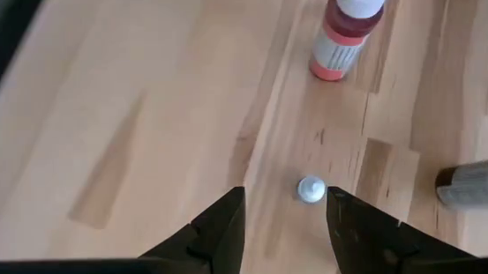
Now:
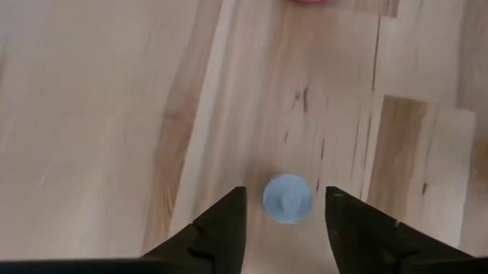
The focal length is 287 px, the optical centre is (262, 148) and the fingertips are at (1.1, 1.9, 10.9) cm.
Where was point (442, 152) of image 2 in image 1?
[399, 173]
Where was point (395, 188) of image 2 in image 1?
[371, 192]
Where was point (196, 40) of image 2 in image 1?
[260, 95]
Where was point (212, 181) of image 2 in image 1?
[264, 178]
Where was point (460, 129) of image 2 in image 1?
[410, 161]
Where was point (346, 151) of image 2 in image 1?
[344, 168]
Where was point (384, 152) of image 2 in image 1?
[366, 171]
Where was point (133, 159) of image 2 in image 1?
[217, 162]
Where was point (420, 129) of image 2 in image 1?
[387, 159]
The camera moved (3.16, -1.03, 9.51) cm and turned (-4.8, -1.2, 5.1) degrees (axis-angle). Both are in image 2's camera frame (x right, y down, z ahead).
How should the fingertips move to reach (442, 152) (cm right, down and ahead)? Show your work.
In image 1: (399, 173)
Lens distortion: small
Without the rotation = (399, 173) rotated by (4.8, 1.2, -5.1) degrees = (407, 136)
Shift in x = 407 - 442 = -35 px
Pixels from centre = 407 - 262 = 145 px
Depth = (focal length × move right - pixels from centre × move ahead) / shift = (287 × 3.16 - 145 × 9.51) / (-35) = (906.92 - 1378.95) / (-35) = -472.03 / (-35) = 13.5 cm
Right of the camera = (x - centre x) × depth / focal length = (442 - 262) × 13.5 / 287 = 8.5 cm
Down from the camera = (y - centre y) × depth / focal length = (152 - 148) × 13.5 / 287 = 0.2 cm
Offset = (right, down, depth) - fingertips = (8.5, 0.2, 13.5) - (1.1, 1.9, 10.9) = (7.4, -1.7, 2.6) cm
Between the fingers? no
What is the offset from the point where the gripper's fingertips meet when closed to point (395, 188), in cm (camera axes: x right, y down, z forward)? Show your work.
In image 1: (371, 192)
Lens distortion: small
Without the rotation = (371, 192) rotated by (4.8, 1.2, -5.1) degrees = (379, 158)
Shift in y = 158 - 188 = -30 px
Pixels from centre = 158 - 148 = 10 px
Depth = (focal length × move down - pixels from centre × move ahead) / shift = (287 × (-1.03) - 10 × 9.51) / (-30) = (-295.61 - 95.1) / (-30) = -390.71 / (-30) = 13.0 cm
Right of the camera = (x - centre x) × depth / focal length = (395 - 262) × 13.0 / 287 = 6.0 cm
Down from the camera = (y - centre y) × depth / focal length = (188 - 148) × 13.0 / 287 = 1.8 cm
Offset = (right, down, depth) - fingertips = (6.0, 1.8, 13.0) - (1.1, 1.9, 10.9) = (4.9, -0.1, 2.1) cm
Between the fingers? no
